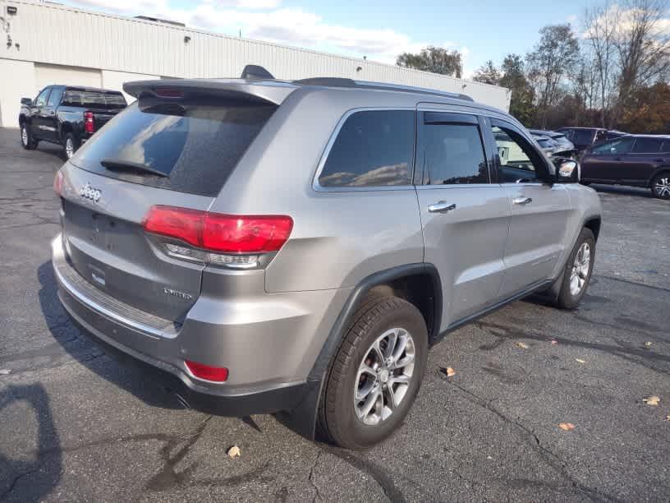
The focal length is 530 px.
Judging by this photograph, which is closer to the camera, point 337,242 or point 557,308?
point 337,242

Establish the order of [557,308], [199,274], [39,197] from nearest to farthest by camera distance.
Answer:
[199,274] < [557,308] < [39,197]

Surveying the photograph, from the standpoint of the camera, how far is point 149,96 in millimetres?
2939

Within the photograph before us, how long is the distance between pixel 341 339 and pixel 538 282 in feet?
8.66

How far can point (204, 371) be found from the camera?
2275 mm

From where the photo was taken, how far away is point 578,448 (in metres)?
3.02

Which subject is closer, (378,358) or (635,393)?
(378,358)

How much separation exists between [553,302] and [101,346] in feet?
13.7

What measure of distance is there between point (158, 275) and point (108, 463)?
1017 millimetres

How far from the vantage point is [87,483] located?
248cm

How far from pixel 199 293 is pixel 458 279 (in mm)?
1754

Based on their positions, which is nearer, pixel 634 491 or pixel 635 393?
pixel 634 491

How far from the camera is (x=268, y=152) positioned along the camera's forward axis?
2.32 m

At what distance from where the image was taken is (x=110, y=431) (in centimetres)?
288

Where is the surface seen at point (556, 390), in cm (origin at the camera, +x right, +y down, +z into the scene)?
(153, 96, 369)

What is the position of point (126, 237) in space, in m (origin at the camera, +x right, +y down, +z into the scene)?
(-0.98, -0.06, 2.51)

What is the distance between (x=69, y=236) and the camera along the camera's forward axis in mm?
3041

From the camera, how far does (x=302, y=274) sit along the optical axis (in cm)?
231

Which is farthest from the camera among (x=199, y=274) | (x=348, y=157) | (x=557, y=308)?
(x=557, y=308)

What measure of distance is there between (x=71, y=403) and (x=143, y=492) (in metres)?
0.97

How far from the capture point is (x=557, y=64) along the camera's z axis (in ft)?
184

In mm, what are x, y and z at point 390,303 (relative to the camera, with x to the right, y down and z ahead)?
(289, 272, 2789)

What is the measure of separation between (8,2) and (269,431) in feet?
89.4
